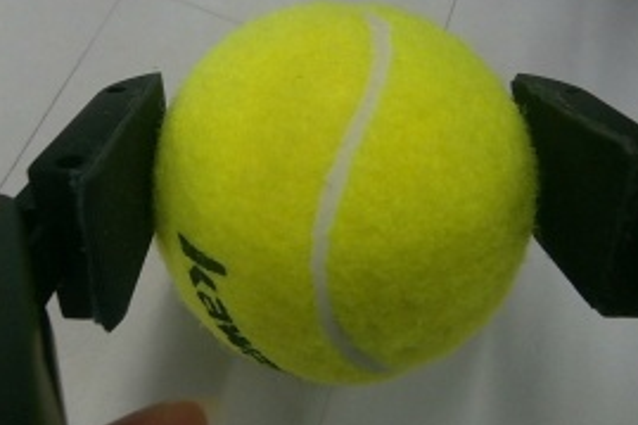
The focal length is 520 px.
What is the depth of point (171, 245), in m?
0.08
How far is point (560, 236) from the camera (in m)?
0.09
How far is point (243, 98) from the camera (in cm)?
7.3
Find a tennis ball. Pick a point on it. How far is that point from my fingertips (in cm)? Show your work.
Where the fingertips would meet: pixel (326, 132), depth ≈ 10.8 cm
Tennis ball: pixel (342, 207), depth ≈ 7.1 cm
Ahead = object depth - fingertip depth = 7.1 - 10.8 = -3.7 cm
Right of the fingertips ≈ 0.1 cm
Down from the fingertips ≈ 1.2 cm
Straight-line distance = sqrt(ahead^2 + right^2 + down^2) = sqrt((-3.7)^2 + 0.1^2 + 1.2^2) = 3.9 cm
